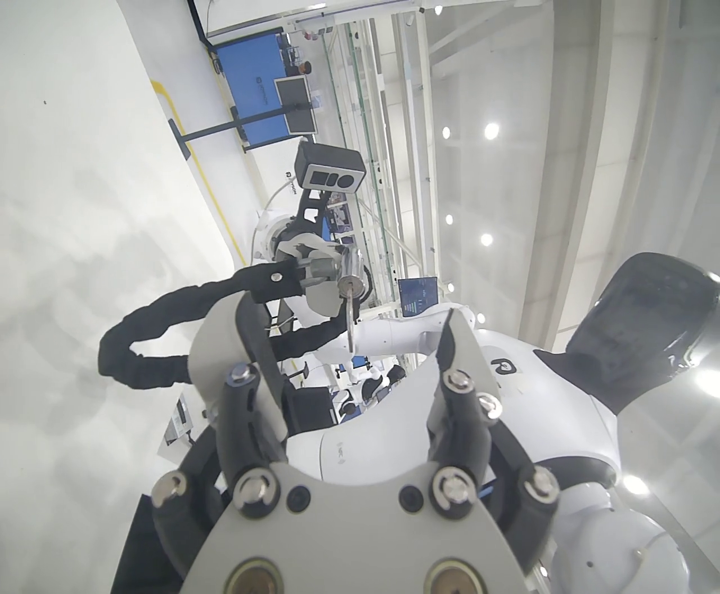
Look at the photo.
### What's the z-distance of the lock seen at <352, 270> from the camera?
6.9 inches or so.

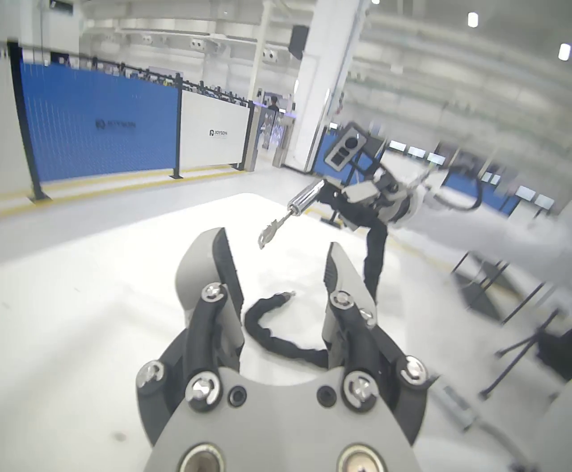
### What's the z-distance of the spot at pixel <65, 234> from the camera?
54.4 inches or so.

